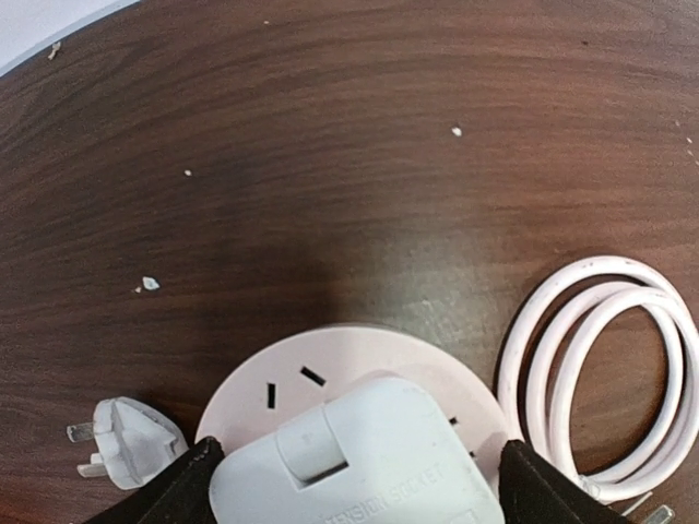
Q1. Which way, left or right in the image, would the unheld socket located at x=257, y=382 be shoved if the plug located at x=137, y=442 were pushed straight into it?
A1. right

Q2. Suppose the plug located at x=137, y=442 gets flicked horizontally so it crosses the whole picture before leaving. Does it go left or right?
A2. right

